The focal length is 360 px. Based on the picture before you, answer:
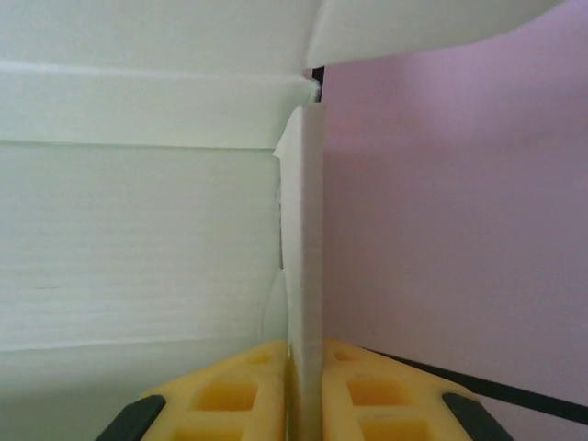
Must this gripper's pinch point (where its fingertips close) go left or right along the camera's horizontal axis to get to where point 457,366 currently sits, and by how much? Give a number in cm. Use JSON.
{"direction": "right", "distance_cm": 4.0}

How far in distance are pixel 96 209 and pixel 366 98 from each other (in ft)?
0.273

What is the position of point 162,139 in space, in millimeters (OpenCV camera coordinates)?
(-38, -24, 104)

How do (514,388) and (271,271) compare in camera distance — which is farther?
(271,271)

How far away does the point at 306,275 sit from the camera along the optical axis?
0.239 feet

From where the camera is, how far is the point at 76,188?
3.96 inches

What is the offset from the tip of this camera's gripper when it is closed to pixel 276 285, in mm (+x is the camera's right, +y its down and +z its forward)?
(-7, -16, 14)

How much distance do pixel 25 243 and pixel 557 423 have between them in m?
0.139

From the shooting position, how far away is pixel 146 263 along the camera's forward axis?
0.102 metres

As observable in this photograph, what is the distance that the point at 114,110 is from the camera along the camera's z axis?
94mm

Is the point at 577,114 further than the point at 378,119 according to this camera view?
No

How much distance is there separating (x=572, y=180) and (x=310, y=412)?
7.8 centimetres

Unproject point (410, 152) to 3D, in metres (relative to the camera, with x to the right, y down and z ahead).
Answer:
(0.032, -0.020, 0.099)

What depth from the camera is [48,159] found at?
0.329 ft

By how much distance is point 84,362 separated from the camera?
9.6cm

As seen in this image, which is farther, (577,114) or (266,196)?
(266,196)

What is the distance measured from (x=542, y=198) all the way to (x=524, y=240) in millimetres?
11

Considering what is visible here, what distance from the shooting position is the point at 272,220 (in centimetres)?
10.9

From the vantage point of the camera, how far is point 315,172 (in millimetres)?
71

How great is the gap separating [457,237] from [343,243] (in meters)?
0.031

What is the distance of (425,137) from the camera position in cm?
9.8

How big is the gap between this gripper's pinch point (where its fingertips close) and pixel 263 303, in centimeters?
2.1

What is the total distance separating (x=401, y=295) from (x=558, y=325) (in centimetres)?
3.5

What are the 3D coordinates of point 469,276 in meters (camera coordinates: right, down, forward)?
(0.044, 0.013, 0.092)
